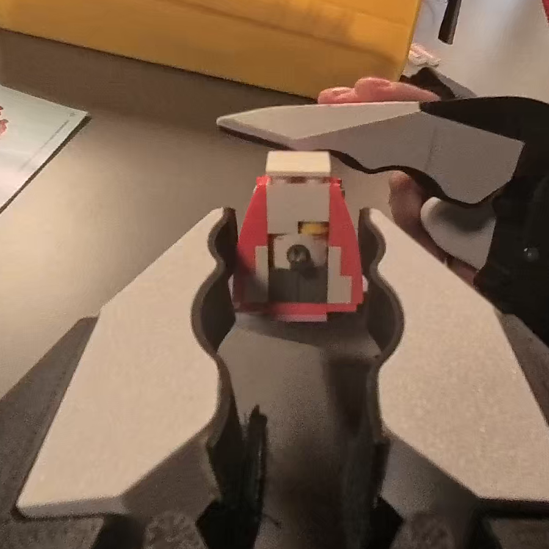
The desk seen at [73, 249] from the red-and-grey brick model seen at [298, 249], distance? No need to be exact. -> 143 millimetres.
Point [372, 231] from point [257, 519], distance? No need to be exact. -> 115 millimetres.
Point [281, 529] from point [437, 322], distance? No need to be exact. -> 120 millimetres.
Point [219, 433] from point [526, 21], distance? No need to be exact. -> 940 millimetres.
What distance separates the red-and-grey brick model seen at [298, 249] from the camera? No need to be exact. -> 128 millimetres.
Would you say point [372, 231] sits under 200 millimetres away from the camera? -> Yep.
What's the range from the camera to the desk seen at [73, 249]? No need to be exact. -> 233 millimetres.
